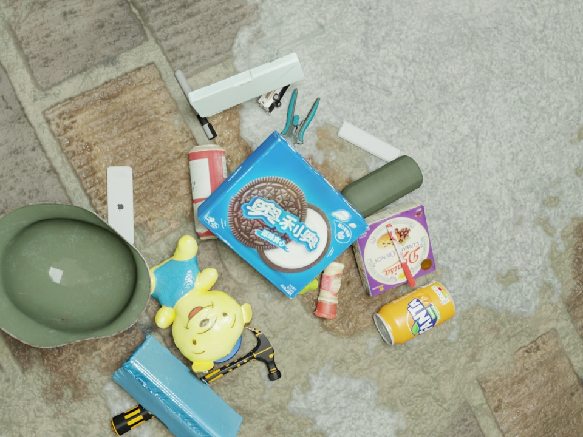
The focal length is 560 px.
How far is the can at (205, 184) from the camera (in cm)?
102.2
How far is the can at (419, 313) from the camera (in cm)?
107.3
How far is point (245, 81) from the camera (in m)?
0.957
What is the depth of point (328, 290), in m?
1.045
